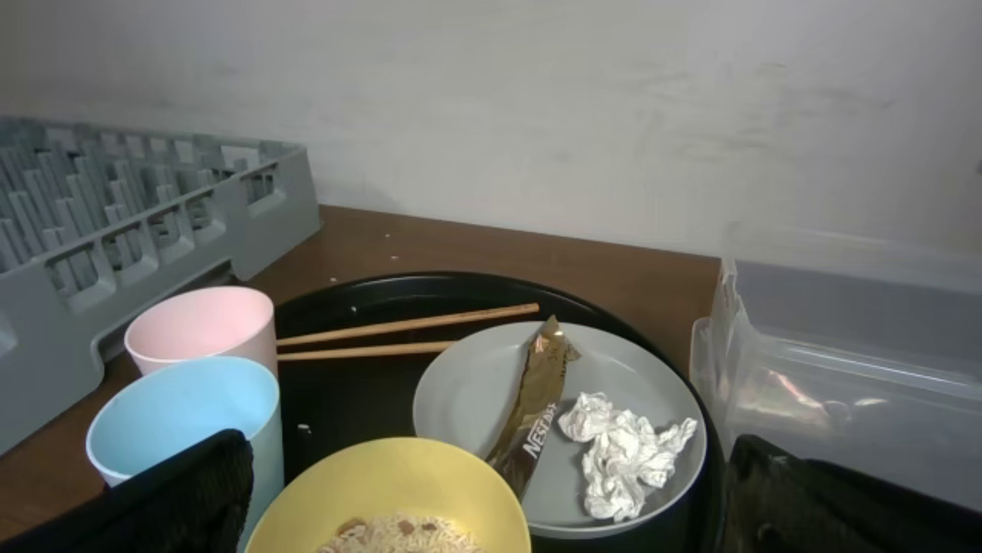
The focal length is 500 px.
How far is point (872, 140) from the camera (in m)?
0.507
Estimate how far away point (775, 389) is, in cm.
26.8
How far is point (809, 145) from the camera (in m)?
0.524
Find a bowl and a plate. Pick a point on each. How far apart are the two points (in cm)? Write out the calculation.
Bowl: pixel (402, 500), depth ≈ 26.1 cm
Plate: pixel (462, 406), depth ≈ 34.8 cm
Difference in the image plane ≈ 3.8 cm
Depth difference = 34.8 - 26.1 = 8.7 cm
Distance = √(difference in the image plane² + depth difference²) = √(3.8² + 8.7²) = 9.5 cm
